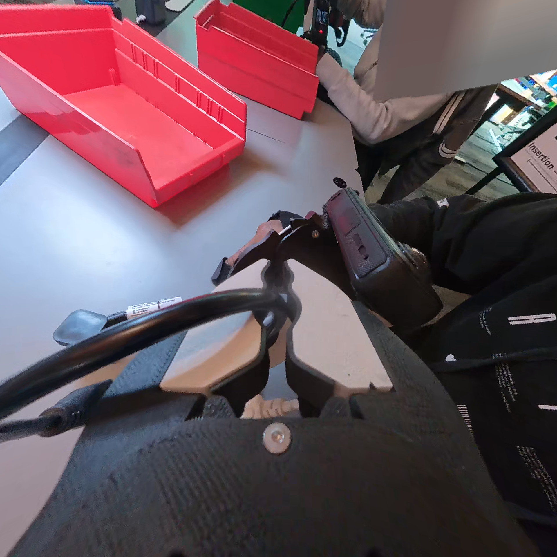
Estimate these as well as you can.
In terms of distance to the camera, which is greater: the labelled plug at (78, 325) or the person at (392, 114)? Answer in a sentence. When the labelled plug at (78, 325) and the person at (392, 114) are compared by camera distance, the farther is the person.
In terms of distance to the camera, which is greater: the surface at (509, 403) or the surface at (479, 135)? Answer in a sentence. When the surface at (509, 403) and the surface at (479, 135) are compared by camera distance, the farther is the surface at (479, 135).
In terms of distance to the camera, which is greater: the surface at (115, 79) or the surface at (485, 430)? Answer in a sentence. When the surface at (115, 79) and the surface at (485, 430) are compared by camera distance, the farther is the surface at (115, 79).
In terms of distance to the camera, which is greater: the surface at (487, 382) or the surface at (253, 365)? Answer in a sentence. When the surface at (487, 382) and the surface at (253, 365) are compared by camera distance, the farther is the surface at (487, 382).
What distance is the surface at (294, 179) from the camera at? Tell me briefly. The surface at (294, 179) appears at a camera distance of 49.2cm.
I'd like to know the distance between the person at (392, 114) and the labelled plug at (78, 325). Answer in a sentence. Measured in 3D, the distance from the person at (392, 114) to the labelled plug at (78, 325) is 90.8cm.
